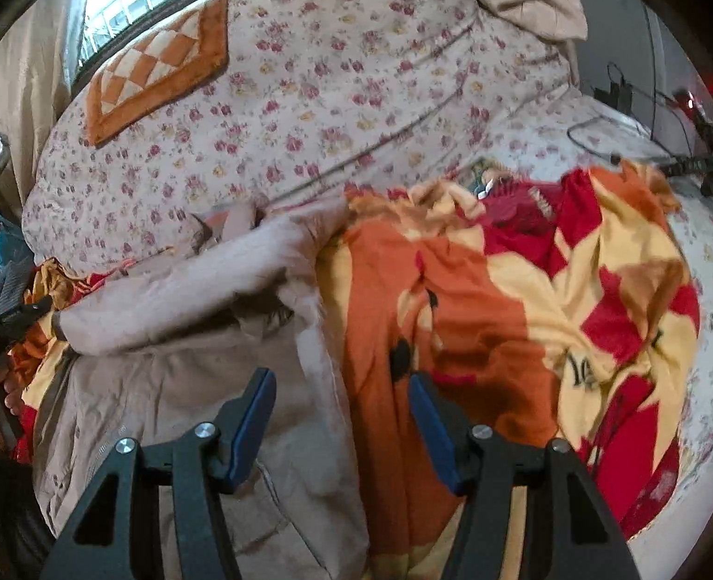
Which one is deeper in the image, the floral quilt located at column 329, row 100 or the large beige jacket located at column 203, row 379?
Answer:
the floral quilt
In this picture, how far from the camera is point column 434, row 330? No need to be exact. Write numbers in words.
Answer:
nineteen centimetres
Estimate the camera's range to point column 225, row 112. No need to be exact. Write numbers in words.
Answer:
forty-one centimetres
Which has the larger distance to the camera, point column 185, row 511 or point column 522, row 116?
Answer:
point column 522, row 116
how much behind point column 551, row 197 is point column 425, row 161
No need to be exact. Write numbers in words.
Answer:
eighteen centimetres
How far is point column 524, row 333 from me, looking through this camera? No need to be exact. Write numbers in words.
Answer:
seventeen centimetres
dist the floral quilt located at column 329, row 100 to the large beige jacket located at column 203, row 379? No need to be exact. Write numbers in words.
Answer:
forty-five centimetres
